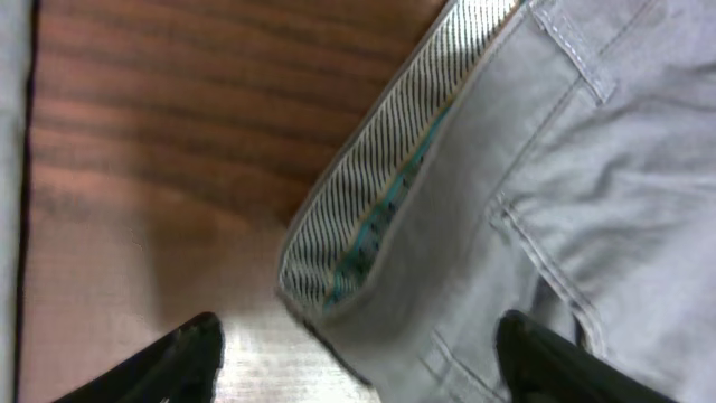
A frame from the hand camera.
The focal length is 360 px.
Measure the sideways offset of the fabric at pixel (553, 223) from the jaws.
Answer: Right 0.078 m.
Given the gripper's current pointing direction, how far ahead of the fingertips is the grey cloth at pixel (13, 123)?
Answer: 0.030 m.
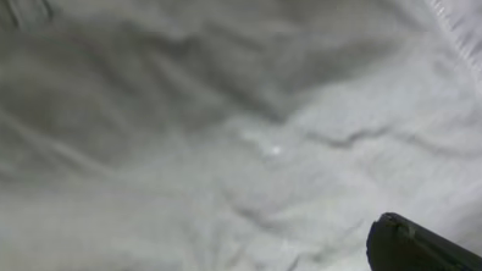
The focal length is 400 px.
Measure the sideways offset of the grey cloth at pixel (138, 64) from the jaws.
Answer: Left 0.017 m.
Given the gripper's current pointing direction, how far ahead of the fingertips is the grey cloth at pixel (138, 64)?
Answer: 0.072 m.
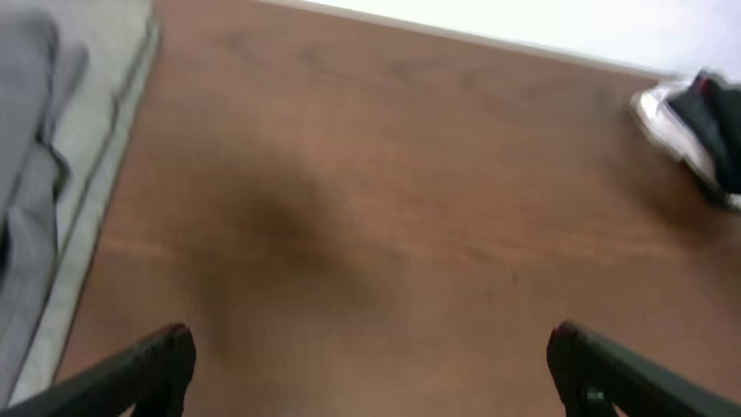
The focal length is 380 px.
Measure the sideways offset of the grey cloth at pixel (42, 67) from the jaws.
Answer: Left 0.257 m.
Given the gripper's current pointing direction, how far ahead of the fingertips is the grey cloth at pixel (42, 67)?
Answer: 0.235 m.
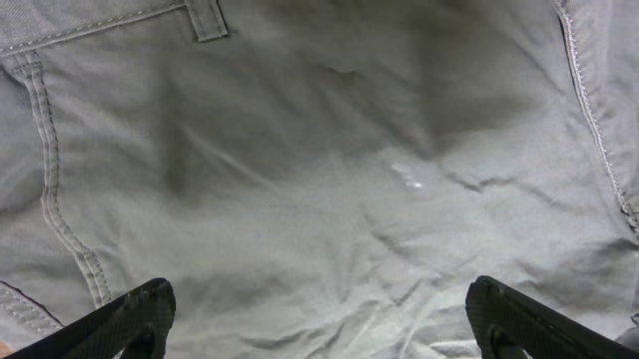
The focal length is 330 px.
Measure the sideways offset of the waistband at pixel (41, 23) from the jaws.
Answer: Left 0.100 m.
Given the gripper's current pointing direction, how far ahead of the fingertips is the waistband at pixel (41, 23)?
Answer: 0.057 m.
